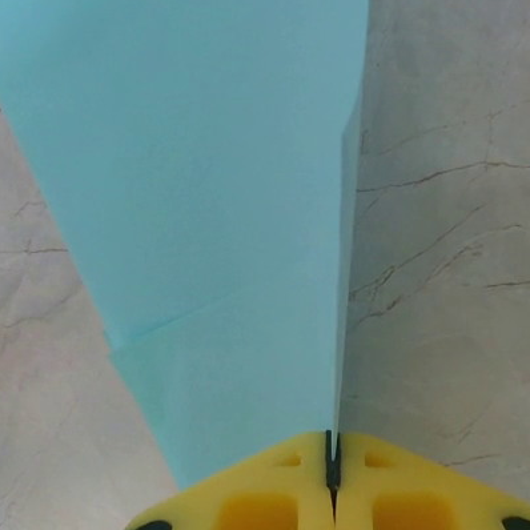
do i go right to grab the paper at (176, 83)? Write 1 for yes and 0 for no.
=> 0
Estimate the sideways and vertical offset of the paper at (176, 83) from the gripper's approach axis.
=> 3.6 centimetres left, 5.8 centimetres up.
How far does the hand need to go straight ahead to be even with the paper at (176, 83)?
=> Approximately 5.6 centimetres.
